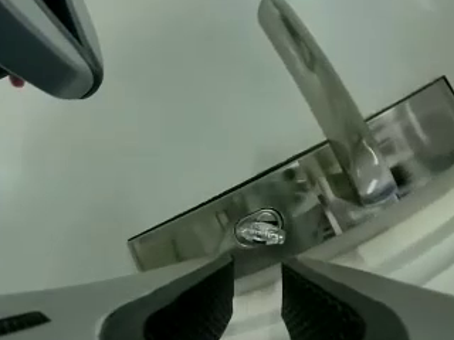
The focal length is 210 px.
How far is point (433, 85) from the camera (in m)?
0.150
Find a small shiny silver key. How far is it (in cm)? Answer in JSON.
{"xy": [260, 230], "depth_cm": 15.5}
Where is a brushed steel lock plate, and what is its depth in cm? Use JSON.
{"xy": [223, 207], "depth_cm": 16.5}
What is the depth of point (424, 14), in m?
0.159
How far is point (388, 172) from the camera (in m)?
0.095
